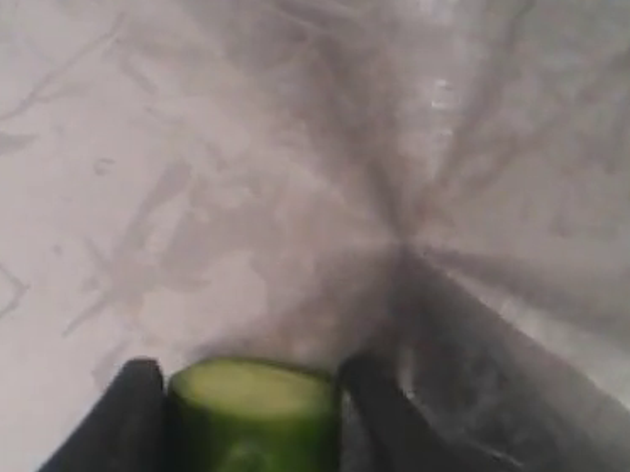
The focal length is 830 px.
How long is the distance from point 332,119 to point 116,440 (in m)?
0.07

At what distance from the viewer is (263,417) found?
113 millimetres

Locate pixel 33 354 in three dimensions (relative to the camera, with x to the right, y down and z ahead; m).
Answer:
(-0.052, 0.022, 0.151)

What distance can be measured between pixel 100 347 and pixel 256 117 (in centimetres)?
5.0

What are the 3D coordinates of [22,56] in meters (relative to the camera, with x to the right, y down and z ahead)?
(-0.055, -0.034, 0.153)

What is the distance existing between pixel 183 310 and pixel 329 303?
0.03m

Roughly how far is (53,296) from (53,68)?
0.04m

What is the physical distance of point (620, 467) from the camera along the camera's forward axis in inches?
5.25

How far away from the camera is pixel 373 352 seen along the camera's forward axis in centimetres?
14.0

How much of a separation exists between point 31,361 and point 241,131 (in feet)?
0.19

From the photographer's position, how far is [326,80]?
143 mm

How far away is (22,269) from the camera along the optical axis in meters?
0.15

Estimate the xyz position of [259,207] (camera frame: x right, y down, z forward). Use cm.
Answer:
(-1.0, -0.5, 14.4)

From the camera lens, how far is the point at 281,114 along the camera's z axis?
0.14 m

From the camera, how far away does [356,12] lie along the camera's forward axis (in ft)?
0.47

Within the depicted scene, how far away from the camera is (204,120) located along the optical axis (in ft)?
0.48

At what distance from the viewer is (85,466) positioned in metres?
0.09

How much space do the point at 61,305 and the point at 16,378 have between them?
16 mm
